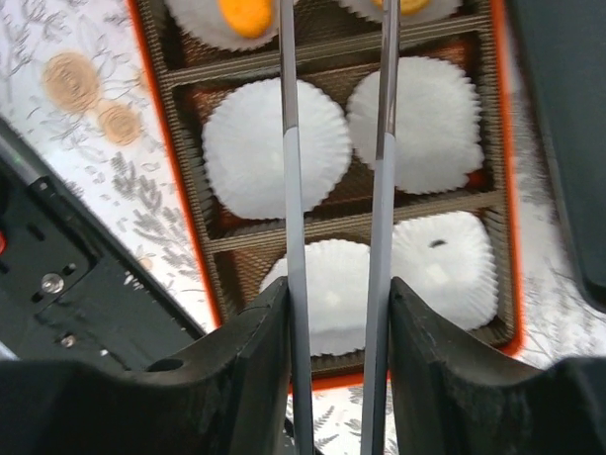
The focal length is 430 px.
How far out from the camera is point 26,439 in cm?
3.2

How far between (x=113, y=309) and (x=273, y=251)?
13.8 cm

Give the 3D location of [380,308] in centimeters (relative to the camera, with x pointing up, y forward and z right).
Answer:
(-2.4, 12.7, 2.3)

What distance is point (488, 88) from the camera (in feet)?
0.81

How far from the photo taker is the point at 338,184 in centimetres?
29.5

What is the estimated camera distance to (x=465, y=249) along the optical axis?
30.6 cm

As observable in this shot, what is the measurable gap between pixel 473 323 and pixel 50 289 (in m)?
0.32

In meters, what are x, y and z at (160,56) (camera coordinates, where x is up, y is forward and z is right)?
(0.099, 0.257, -0.082)

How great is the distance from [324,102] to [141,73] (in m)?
0.13

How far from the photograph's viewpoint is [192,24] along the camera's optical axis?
278 millimetres

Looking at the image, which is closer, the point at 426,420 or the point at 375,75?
the point at 426,420

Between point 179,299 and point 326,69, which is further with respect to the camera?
point 179,299

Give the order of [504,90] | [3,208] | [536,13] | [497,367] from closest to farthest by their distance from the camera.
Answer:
[497,367] → [504,90] → [536,13] → [3,208]

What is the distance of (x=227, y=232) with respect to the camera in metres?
0.29

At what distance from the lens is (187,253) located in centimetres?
33.2

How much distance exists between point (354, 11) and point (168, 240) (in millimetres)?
207

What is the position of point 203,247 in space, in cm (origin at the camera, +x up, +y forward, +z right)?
(-1.3, 27.7, -6.2)

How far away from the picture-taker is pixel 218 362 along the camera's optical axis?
0.08m

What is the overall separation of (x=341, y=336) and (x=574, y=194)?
0.669 feet

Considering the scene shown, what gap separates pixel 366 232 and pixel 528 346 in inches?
6.55

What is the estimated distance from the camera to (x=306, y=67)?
0.906 ft

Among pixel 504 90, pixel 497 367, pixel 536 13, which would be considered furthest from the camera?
pixel 536 13

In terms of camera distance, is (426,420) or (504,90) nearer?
(426,420)
